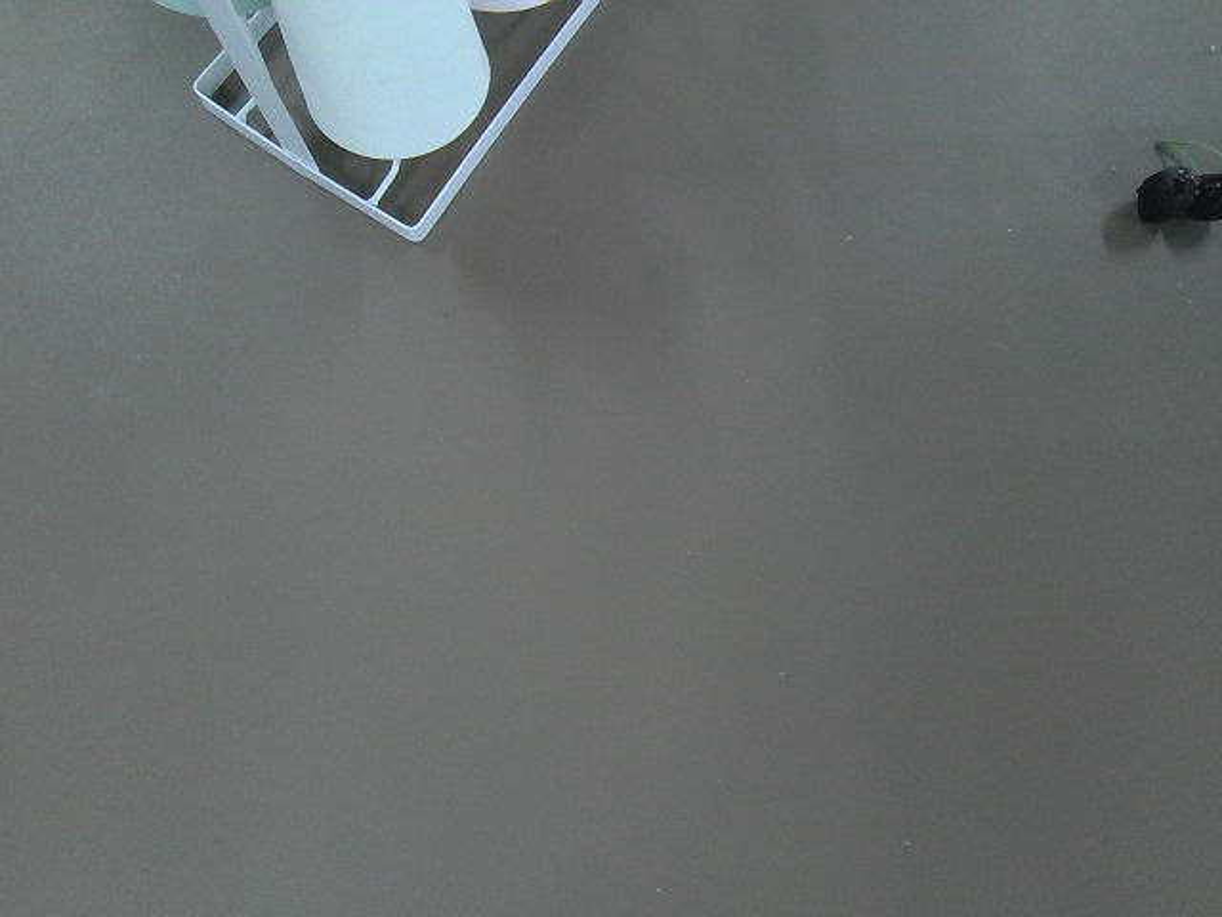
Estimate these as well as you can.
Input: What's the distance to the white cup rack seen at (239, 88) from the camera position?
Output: Around 44.9 cm.
